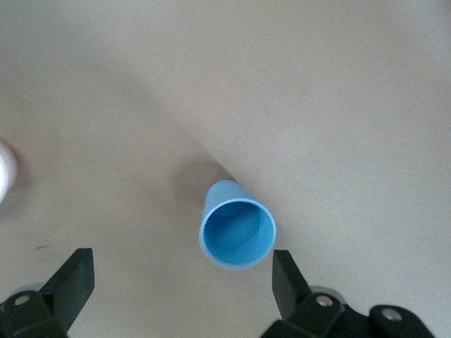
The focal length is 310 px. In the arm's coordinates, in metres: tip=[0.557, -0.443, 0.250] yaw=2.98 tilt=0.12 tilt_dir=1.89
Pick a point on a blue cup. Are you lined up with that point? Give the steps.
Blue cup: pixel (239, 227)
Spot straight below the gripper: (183, 164)
Offset right in the picture ≈ 0.066 m
Offset up in the picture ≈ -0.070 m
Picture right, in the arm's axes = (cos(yaw), sin(yaw)) = (cos(2.98), sin(2.98)) = (-0.987, 0.161)
Picture up, in the arm's axes = (-sin(yaw), cos(yaw)) = (-0.161, -0.987)
Move = offset right × picture right + offset up × picture up = 0.066 × (-0.987, 0.161) + (-0.070) × (-0.161, -0.987) = (-0.054, 0.080) m
New position = tip + move = (0.557, -0.443) + (-0.054, 0.080) = (0.503, -0.363) m
Length of the move = √((-0.054)² + 0.080²) = 0.097 m
Lined up (within 0.02 m)? 0.097 ≥ 0.02, so no
